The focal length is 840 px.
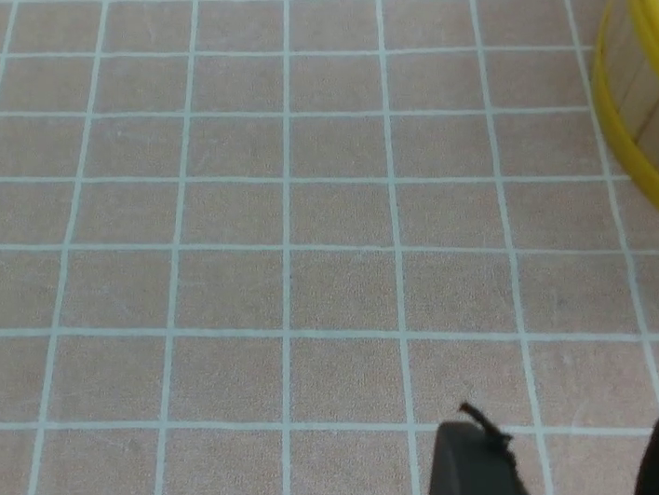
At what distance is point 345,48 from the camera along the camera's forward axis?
1.410 feet

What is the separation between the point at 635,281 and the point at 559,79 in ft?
0.367

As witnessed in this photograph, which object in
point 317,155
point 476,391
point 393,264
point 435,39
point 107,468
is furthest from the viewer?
point 435,39

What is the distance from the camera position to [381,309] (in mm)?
352

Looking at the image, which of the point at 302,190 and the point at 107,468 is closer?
the point at 107,468

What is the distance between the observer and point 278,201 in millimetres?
378

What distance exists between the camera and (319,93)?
0.413 meters

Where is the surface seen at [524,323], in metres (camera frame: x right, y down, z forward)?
(0.078, 0.031, 0.352)

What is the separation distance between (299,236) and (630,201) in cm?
14.5

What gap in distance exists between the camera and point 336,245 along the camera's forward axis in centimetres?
36.8

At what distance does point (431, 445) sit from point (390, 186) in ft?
0.395

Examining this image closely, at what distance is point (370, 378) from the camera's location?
33.5 cm

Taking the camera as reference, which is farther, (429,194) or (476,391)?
(429,194)

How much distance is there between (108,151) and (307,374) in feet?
0.479

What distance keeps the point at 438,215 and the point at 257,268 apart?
0.084 meters

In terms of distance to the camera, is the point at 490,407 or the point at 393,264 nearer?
the point at 490,407

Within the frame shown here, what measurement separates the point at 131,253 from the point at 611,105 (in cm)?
22.4

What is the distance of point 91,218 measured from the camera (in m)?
0.369

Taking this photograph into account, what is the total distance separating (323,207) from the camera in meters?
0.378

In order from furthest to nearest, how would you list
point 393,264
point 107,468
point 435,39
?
point 435,39 > point 393,264 > point 107,468

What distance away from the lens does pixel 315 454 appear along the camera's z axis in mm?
318

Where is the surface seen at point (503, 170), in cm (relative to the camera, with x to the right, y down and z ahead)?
(7.8, -3.5, 39.3)

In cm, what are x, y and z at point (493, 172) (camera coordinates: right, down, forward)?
(7.3, -3.3, 39.2)
